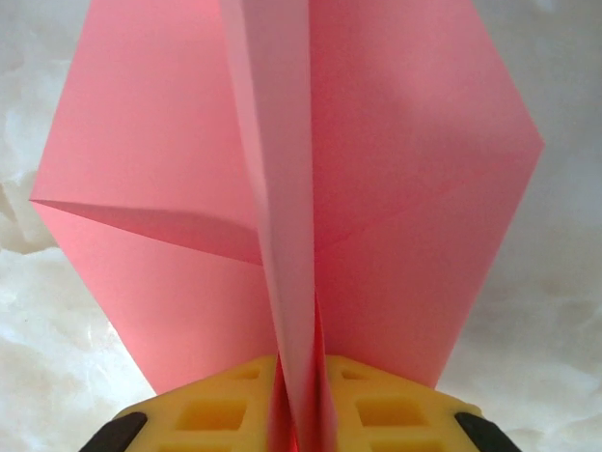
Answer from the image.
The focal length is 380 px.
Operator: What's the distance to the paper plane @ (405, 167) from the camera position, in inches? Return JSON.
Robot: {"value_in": 3.2}
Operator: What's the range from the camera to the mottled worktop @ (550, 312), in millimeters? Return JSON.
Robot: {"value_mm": 103}
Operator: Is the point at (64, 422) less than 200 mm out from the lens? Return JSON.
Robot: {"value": true}
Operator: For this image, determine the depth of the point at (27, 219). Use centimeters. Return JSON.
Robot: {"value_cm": 11.1}
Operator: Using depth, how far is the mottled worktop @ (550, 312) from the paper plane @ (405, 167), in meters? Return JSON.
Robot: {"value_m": 0.062}
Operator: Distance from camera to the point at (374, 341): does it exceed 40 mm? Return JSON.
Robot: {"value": true}
